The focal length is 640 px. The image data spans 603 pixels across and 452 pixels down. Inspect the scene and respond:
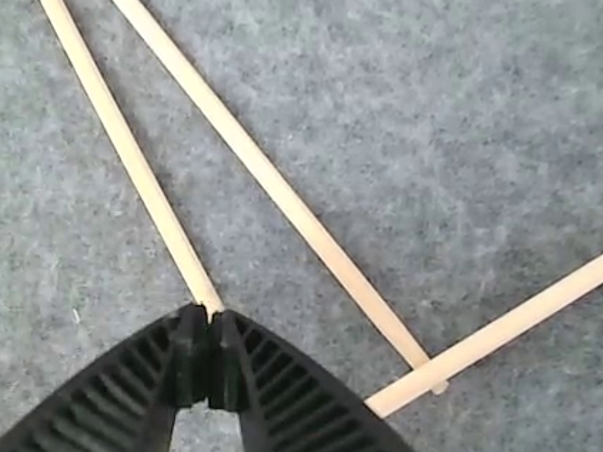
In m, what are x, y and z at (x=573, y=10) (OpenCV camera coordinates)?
(0.069, -0.055, 0.170)

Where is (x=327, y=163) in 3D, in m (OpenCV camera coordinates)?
(0.007, -0.016, 0.168)

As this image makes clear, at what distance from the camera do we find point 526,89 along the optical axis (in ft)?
0.551

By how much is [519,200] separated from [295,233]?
57 millimetres

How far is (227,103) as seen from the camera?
171mm

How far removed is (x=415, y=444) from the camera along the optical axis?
16.0 centimetres

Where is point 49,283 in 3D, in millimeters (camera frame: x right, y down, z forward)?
(-67, 15, 167)

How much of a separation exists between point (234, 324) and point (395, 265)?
2.18 inches

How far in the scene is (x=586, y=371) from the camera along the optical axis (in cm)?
16.0

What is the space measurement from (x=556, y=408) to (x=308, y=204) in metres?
0.077

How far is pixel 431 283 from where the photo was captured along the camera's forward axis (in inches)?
6.44

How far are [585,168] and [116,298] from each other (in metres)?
0.123

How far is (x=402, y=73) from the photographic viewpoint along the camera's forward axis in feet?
0.557

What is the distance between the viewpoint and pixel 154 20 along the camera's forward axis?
0.172 metres

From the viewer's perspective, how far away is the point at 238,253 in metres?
0.166

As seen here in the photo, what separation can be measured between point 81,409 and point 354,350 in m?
0.082

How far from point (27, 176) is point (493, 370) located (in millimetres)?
130

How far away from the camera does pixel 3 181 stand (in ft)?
0.557
